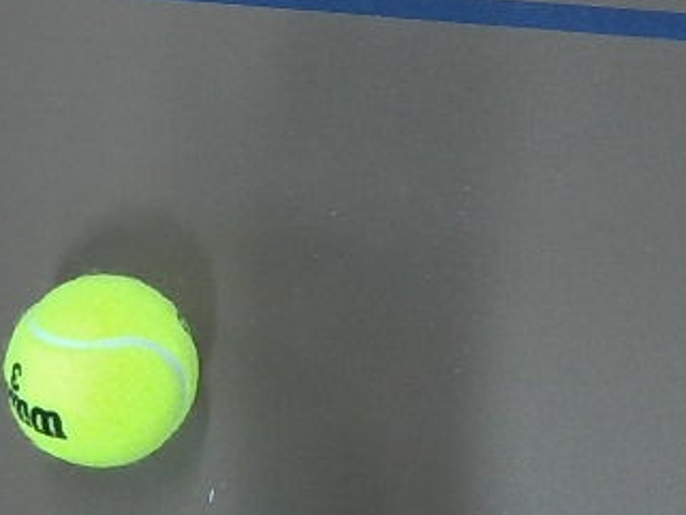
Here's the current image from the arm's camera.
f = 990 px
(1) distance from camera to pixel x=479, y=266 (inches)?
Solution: 14.8 inches, roughly.
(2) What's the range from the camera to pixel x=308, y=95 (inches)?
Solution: The camera is 15.1 inches from pixel x=308, y=95.
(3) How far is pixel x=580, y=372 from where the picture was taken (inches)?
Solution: Around 14.6 inches.
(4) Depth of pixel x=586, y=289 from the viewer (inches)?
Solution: Somewhere near 14.5 inches.
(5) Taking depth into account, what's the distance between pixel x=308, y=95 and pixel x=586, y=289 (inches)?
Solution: 5.1 inches or so.
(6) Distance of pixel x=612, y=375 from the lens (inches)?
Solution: Somewhere near 14.5 inches.
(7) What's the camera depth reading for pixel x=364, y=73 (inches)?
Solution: Looks like 14.9 inches.
